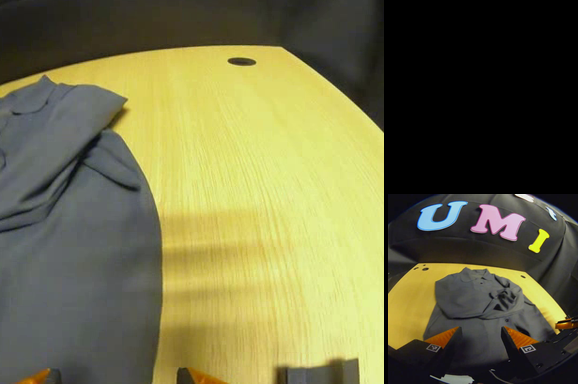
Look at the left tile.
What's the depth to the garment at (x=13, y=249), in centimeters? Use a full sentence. The garment at (x=13, y=249) lies at roughly 22.8 cm from the camera.
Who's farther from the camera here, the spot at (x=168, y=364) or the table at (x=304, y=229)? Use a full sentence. Checking the spot at (x=168, y=364) against the table at (x=304, y=229), the farther from the camera turns out to be the table at (x=304, y=229).
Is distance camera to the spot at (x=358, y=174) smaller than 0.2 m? No.
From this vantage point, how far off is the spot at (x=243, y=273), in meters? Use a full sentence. The estimated depth of the spot at (x=243, y=273) from the camera is 0.211 m.
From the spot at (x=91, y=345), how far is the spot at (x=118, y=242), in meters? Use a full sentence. Measured point to point, the spot at (x=91, y=345) and the spot at (x=118, y=242) are 0.095 m apart.
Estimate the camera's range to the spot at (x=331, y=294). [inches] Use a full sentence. The camera sees the spot at (x=331, y=294) at a depth of 7.7 in.
